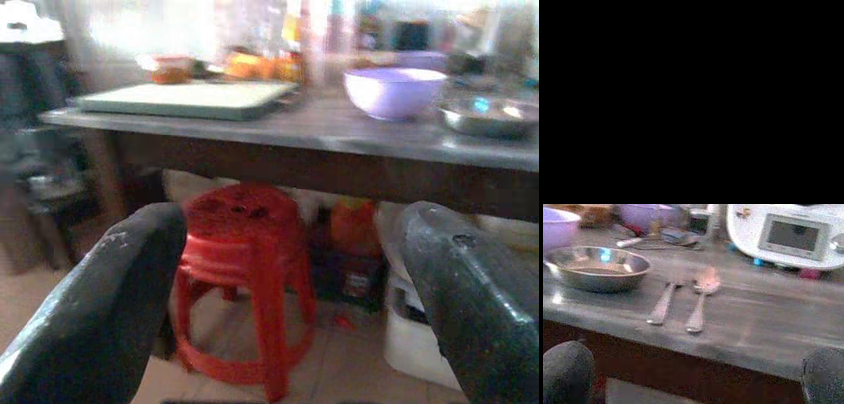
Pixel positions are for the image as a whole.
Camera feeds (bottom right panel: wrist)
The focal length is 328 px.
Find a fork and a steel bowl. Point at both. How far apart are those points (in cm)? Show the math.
Fork: at (662, 302), depth ~ 41.4 cm
Steel bowl: at (596, 266), depth ~ 47.5 cm
Gap across the image ~ 11.5 cm
Depth gap = 47.5 - 41.4 = 6.1 cm
Distance = sqrt(gap across the image**2 + depth gap**2) = sqrt(11.5**2 + 6.1**2) = 13.0 cm
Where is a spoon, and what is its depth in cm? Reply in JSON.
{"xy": [696, 316], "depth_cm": 38.8}
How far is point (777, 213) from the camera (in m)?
0.676
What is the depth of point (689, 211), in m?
0.839
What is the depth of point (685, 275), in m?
0.543
